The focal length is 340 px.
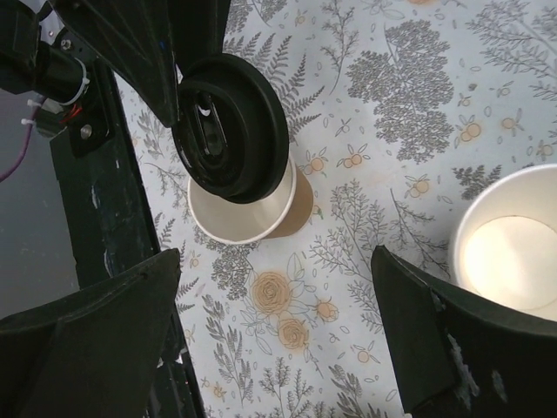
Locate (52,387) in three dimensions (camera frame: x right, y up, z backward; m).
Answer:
(-0.045, -0.034, -0.067)

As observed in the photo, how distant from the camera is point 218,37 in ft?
0.63

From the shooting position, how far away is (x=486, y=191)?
163 millimetres

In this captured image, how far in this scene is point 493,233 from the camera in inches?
9.02

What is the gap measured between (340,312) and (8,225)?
0.49 m

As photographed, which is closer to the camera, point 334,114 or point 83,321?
point 83,321

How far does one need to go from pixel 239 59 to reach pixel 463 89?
0.20 m

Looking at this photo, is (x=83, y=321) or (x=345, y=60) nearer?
(x=83, y=321)

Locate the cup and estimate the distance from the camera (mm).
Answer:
(228, 228), 262 mm

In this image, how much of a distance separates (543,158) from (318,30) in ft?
0.75

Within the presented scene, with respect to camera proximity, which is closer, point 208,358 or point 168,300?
point 168,300

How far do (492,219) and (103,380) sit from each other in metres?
0.24

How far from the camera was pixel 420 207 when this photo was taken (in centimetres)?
28.2

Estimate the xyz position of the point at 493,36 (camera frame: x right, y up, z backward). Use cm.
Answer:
(17.6, 14.5, -27.8)

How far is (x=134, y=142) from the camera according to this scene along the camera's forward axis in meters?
0.42

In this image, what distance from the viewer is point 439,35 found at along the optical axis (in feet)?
0.97

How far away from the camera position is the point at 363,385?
0.921 feet

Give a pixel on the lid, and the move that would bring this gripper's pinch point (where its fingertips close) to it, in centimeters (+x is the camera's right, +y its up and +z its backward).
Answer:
[232,140], offset (-2.4, 5.9, -3.8)

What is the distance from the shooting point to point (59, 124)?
0.48 metres
